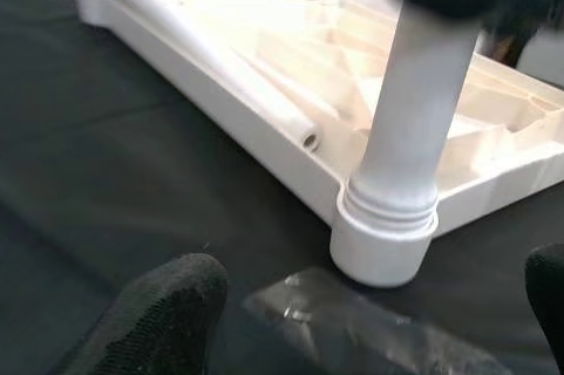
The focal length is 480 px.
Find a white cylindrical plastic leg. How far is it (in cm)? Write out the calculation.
Location: (385, 220)
Opposite edges: (367, 282), (441, 22)
Size in the image = √((441 - 367)² + (282 - 22)²) = 270 px
True size ≈ 14.0 cm
Depth = focal length × true size / size in the image = 480 × 14.0 / 270 = 24.9 cm
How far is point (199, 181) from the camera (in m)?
0.322
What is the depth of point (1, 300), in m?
0.219
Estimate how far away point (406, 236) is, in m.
0.254
